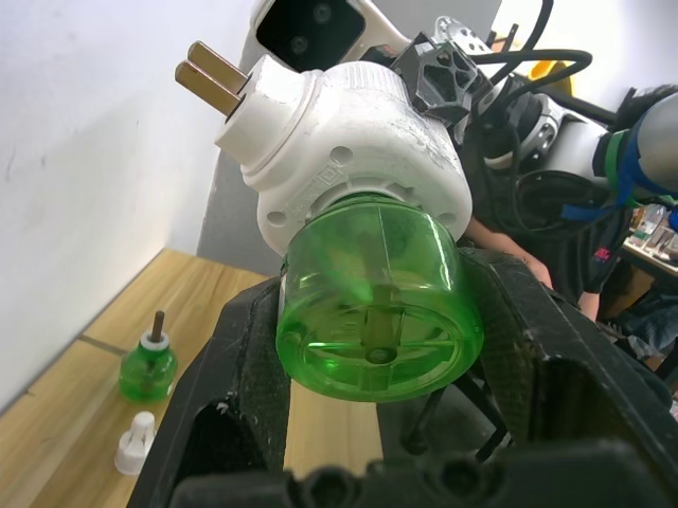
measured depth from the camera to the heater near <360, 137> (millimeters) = 97
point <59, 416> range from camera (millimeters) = 310
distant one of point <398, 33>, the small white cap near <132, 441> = small white cap near <132, 441>
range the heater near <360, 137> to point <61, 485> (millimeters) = 316
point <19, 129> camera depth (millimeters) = 287
